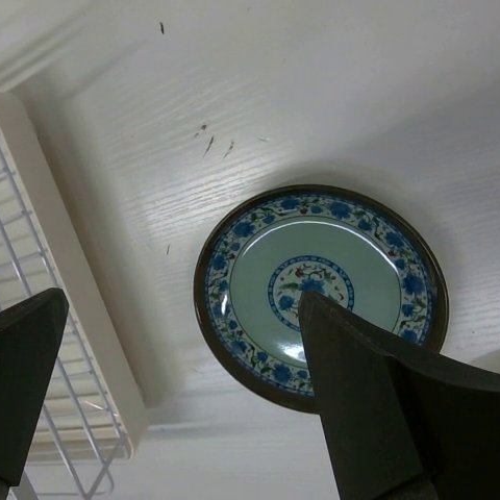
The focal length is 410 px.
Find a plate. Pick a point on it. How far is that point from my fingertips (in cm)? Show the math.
Where the fingertips would meet: at (180, 299), depth ≈ 14.9 cm
Plate: at (295, 240), depth ≈ 25.5 cm
Ahead = object depth − fingertip depth = 25.5 − 14.9 = 10.6 cm
Right of the fingertips ≈ 6.7 cm
Down from the fingertips ≈ -2.3 cm
Distance = √(ahead² + right² + down²) = √(10.6² + 6.7² + (-2.3)²) = 12.7 cm
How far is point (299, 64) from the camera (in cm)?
23.2
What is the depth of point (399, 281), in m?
0.238
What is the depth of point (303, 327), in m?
0.144
